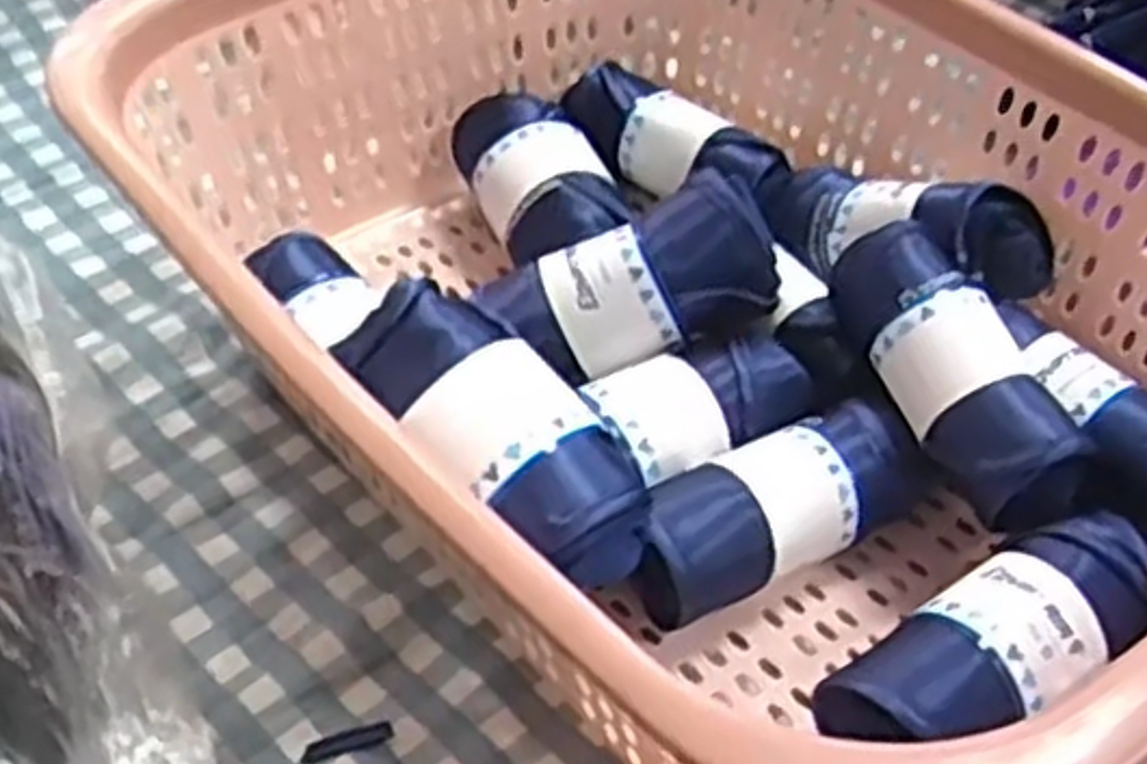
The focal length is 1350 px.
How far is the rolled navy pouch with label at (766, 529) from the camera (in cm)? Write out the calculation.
Endpoints: (633, 587), (919, 447)
Real span ≈ 9.3 cm
Span in the image = √((919 − 633)² + (587 − 447)²) = 318 px
Depth = focal length × real span / span in the image = 1350 × 9.3 / 318 = 39.5 cm
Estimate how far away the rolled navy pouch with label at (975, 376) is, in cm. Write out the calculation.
Endpoints: (863, 235), (1055, 520)
Real span ≈ 10.3 cm
Span in the image = √((1055 − 863)² + (520 − 235)²) = 344 px
Depth = focal length × real span / span in the image = 1350 × 10.3 / 344 = 40.4 cm
